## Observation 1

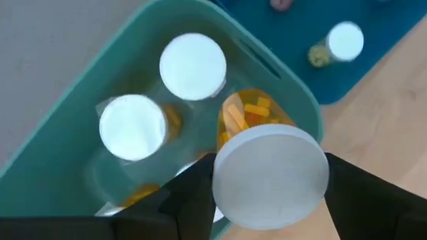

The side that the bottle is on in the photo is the right.
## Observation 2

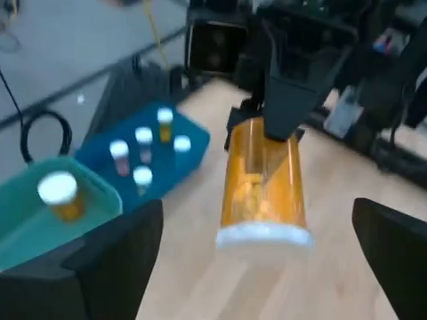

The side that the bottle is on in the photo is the left.
